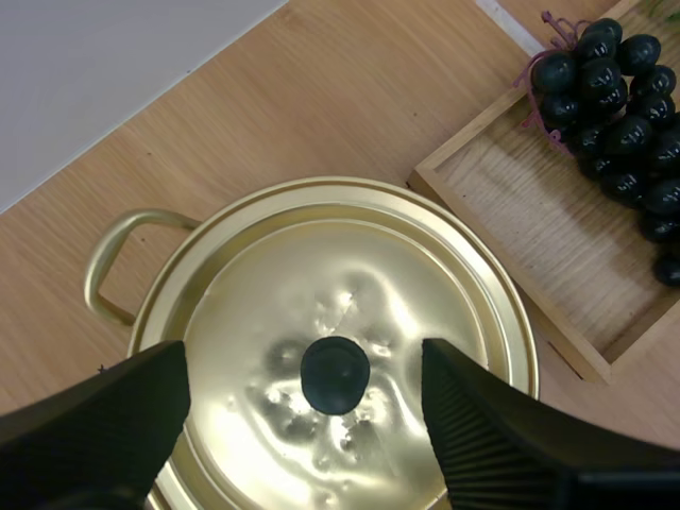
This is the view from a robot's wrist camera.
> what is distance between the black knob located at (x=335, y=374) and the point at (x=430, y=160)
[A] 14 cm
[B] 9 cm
[A] 14 cm
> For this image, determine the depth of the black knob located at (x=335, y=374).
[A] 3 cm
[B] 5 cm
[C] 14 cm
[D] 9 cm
[C] 14 cm
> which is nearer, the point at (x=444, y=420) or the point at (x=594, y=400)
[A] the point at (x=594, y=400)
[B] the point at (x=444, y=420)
[B] the point at (x=444, y=420)
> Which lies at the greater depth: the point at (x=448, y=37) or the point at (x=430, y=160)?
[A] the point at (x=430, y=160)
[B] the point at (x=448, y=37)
[B] the point at (x=448, y=37)
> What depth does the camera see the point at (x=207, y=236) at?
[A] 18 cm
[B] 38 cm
[A] 18 cm
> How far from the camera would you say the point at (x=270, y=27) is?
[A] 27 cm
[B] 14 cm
[A] 27 cm
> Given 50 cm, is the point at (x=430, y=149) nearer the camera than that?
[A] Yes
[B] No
[A] Yes
